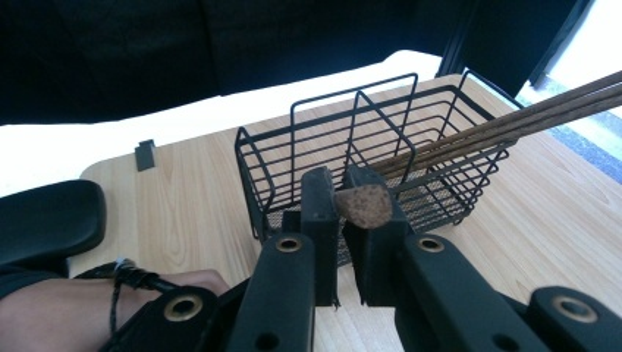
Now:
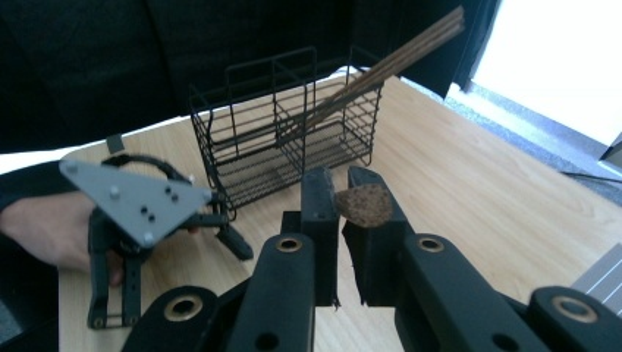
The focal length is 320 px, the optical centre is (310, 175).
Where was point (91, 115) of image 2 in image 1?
[130, 90]
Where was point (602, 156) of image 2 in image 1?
out of view
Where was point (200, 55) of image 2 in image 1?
[246, 31]
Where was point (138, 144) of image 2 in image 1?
[171, 159]
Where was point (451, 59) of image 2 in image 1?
[532, 53]
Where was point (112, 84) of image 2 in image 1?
[152, 58]
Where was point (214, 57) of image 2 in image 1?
[261, 35]
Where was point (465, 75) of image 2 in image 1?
[540, 69]
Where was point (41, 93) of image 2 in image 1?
[81, 65]
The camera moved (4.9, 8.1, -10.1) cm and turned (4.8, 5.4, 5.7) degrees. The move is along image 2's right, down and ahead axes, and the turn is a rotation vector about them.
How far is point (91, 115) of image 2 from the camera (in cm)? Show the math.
Match in image 1: (130, 90)
Lens distortion: small
Without the rotation = (130, 90) rotated by (-4.8, -5.4, -5.7) degrees = (85, 134)
Shift in y = 134 - 115 = 19 px
Pixels from centre = 134 - 175 = -41 px
Depth = (focal length × move down - pixels from centre × move ahead) / shift = (320 × 8.1 - (-41) × (-10.1)) / 19 = (2592 - 414.1) / 19 = 2177.9 / 19 = 114.6 cm
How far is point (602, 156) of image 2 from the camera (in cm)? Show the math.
Match in image 1: out of view, so can't triangulate
Estimated depth ≈ 138.7 cm
